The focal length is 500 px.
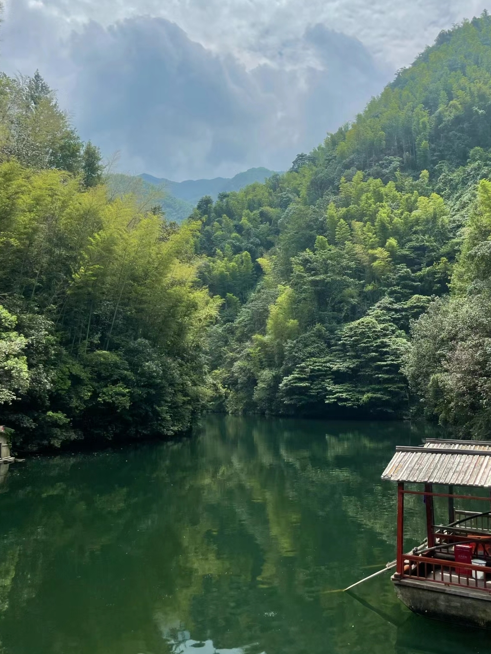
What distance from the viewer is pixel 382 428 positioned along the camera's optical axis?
103 ft

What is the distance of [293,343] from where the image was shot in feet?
134

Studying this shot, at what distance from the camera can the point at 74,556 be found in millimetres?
9125

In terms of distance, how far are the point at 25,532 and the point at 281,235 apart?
48.8 metres

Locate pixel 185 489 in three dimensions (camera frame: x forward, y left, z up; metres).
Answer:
(14.84, 1.81, -4.86)

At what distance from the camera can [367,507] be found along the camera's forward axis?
12281 mm

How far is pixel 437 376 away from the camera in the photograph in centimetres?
2041

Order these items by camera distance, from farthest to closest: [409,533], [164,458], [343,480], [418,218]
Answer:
1. [418,218]
2. [164,458]
3. [343,480]
4. [409,533]

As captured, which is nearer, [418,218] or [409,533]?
[409,533]

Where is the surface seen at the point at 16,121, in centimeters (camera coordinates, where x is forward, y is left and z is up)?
(2691, 1244, 1117)

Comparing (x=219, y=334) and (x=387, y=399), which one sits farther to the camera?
(x=219, y=334)

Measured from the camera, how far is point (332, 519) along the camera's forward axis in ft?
37.4

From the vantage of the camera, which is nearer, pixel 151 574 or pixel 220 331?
pixel 151 574

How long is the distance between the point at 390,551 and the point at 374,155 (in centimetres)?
6358

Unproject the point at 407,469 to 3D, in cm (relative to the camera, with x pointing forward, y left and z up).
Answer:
(680, -222, -196)

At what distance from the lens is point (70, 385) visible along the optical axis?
21.2m

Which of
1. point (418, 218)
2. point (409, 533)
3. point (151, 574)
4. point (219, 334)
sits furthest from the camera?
point (219, 334)

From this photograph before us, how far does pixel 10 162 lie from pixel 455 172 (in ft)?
156

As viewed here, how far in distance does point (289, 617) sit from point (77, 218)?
18.9 metres

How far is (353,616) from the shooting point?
6684 mm

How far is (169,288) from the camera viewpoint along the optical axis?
2753cm

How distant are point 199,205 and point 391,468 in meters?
76.5

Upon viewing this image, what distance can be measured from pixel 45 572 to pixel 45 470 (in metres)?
9.26
